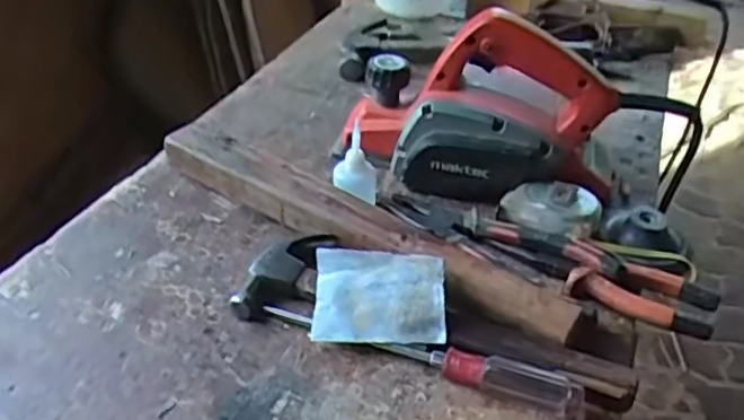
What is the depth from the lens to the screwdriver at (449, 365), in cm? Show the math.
Opposite edges: (264, 307), (584, 414)
Real size parallel to the image plane ≈ 23.5 cm
Apparent size = √((584 − 264)² + (414 − 307)²) = 337 px
Focal length ≈ 700 px
Depth = focal length × real size ÷ apparent size = 700 × 23.5 ÷ 337 = 48.8 cm
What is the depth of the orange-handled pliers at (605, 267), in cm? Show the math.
Opposite edges: (468, 214), (716, 309)
Real size parallel to the image plane ≈ 21.2 cm
Apparent size = √((716 − 468)² + (309 − 214)²) = 266 px
Depth = focal length × real size ÷ apparent size = 700 × 21.2 ÷ 266 = 55.8 cm
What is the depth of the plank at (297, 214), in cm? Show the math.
Opposite edges: (167, 142), (578, 328)
Real size parallel to the image plane ≈ 38.0 cm
Apparent size = √((578 − 167)² + (328 − 142)²) = 451 px
Depth = focal length × real size ÷ apparent size = 700 × 38.0 ÷ 451 = 59.0 cm
